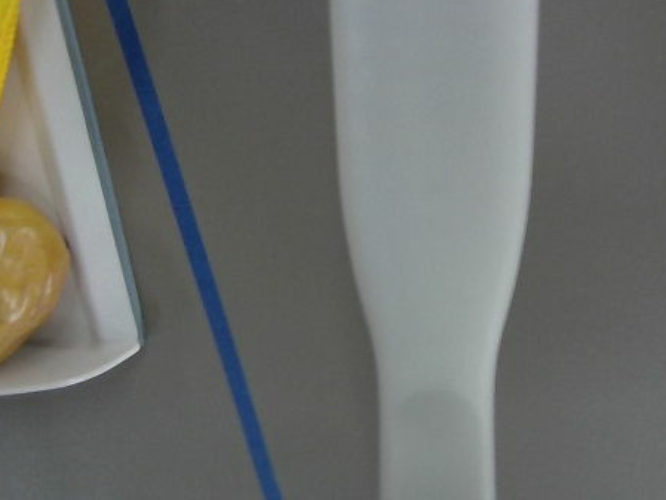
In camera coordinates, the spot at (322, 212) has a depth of 13in.
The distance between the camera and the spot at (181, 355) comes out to 14in.
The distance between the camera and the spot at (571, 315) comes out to 13in.
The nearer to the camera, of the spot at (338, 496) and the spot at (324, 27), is the spot at (324, 27).
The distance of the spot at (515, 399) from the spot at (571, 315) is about 2in.
